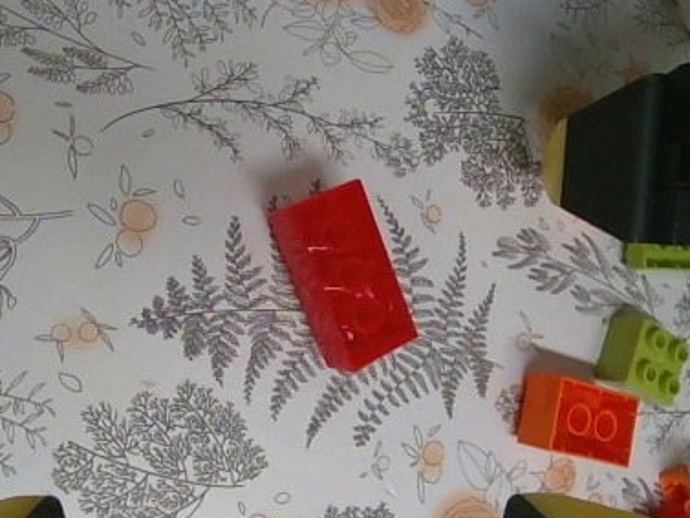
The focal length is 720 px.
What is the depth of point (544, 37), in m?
0.330
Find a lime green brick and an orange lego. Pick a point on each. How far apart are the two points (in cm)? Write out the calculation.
Lime green brick: pixel (641, 356), depth ~ 32.2 cm
Orange lego: pixel (571, 416), depth ~ 30.4 cm
Gap across the image ~ 4.6 cm
Depth gap = 32.2 - 30.4 = 1.8 cm
Straight-line distance = sqrt(gap across the image**2 + depth gap**2) = sqrt(4.6**2 + 1.8**2) = 4.9 cm
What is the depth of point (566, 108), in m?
0.334
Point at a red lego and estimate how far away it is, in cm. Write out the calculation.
Pixel: (328, 237)
Opposite edges: (313, 196), (375, 360)
Size in pixels = sqrt((375 - 313)**2 + (360 - 196)**2) = 175 px
Physical size ~ 6.4 cm
Depth = focal length * physical size / size in pixels = 720 * 6.4 / 175 = 26.3 cm
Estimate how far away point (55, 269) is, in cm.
23.8
